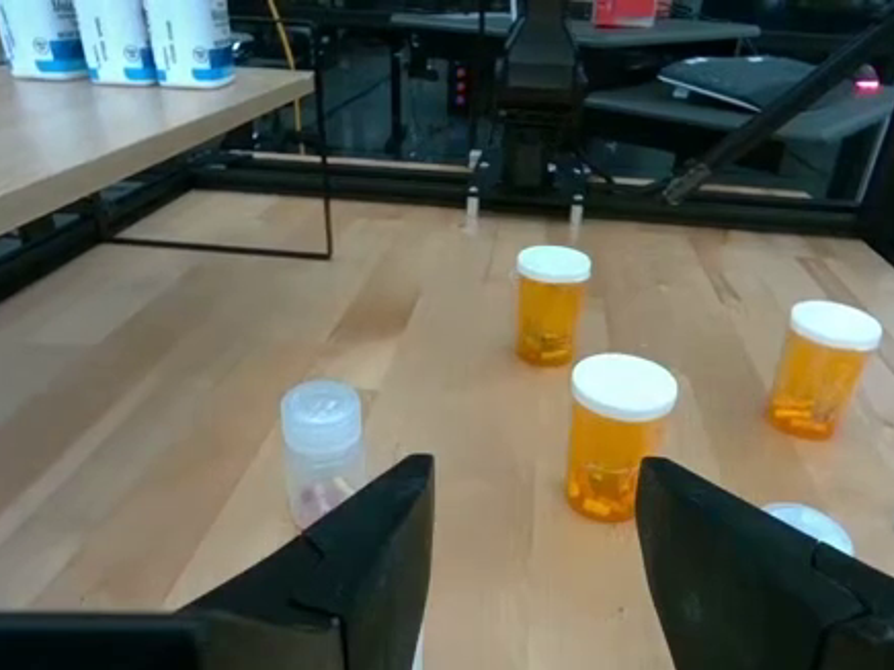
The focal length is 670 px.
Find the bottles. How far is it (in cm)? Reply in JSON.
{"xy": [618, 435], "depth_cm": 28.2}
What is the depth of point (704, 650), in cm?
8.1
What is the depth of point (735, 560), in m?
0.073
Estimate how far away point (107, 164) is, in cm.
26.3
